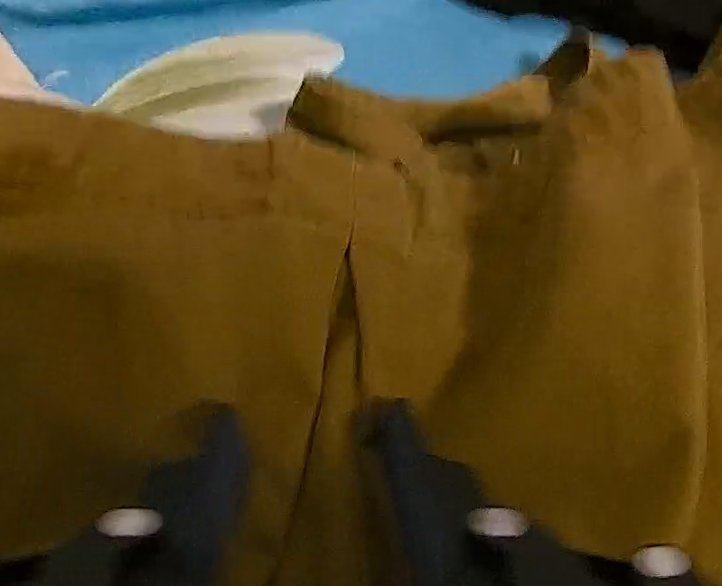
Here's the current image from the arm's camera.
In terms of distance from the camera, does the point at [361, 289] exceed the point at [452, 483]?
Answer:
Yes
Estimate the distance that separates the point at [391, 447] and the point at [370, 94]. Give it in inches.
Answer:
roughly 5.4 inches
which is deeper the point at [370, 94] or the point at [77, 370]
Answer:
The more distant is the point at [370, 94].
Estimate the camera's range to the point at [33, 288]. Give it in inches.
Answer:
Close to 4.5 inches.
